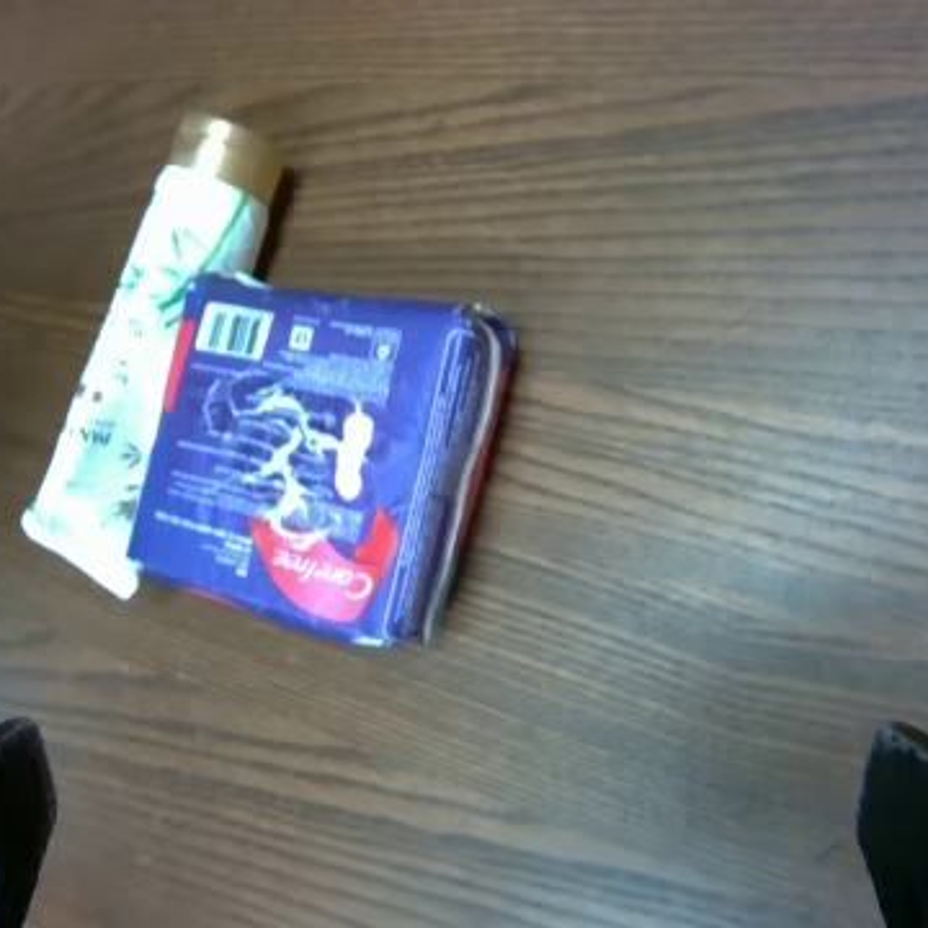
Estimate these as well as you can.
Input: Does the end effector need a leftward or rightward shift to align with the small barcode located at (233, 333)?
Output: left
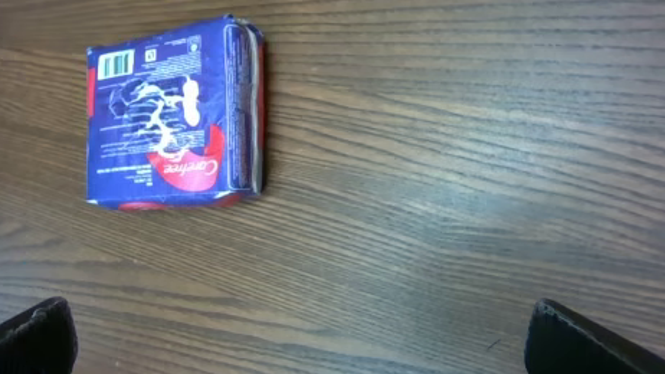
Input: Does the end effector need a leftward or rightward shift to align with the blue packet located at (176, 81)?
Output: left
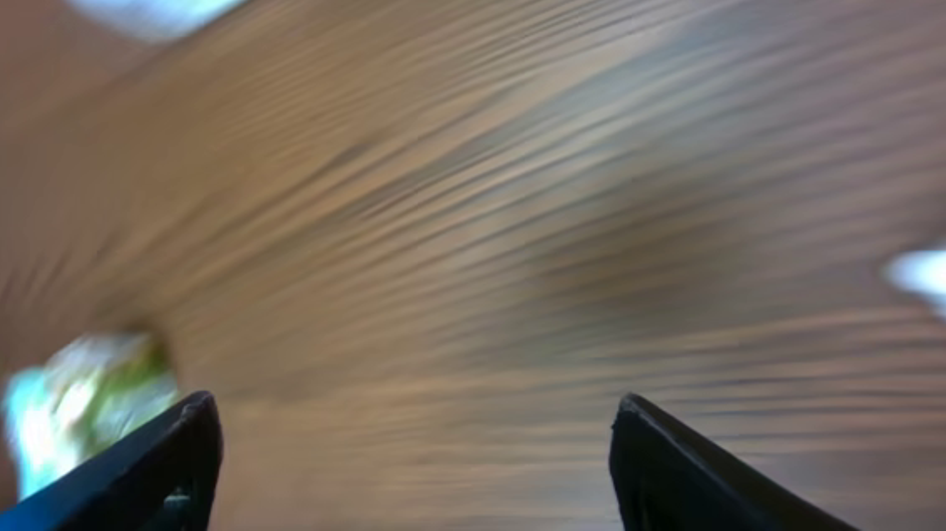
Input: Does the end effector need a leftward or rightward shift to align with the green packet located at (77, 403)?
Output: left
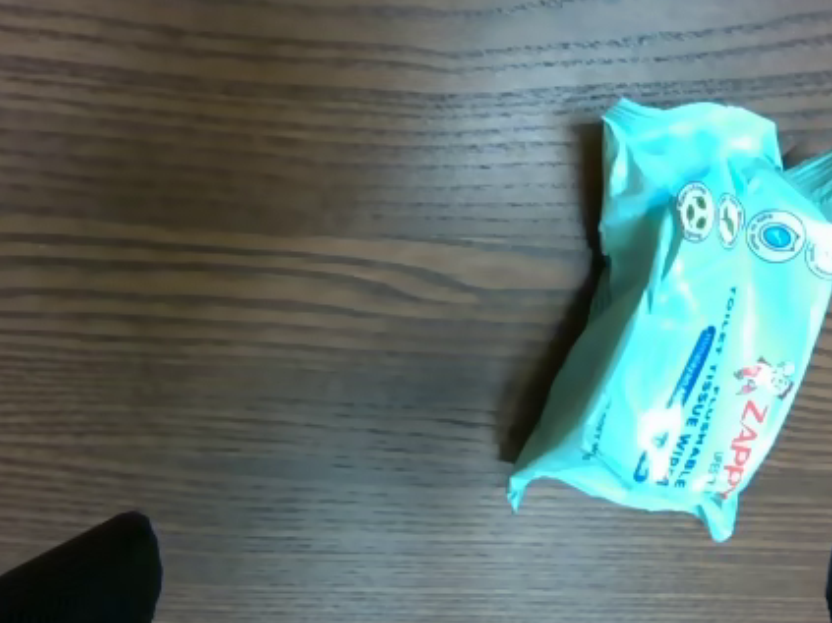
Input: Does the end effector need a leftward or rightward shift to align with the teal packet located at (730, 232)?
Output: right
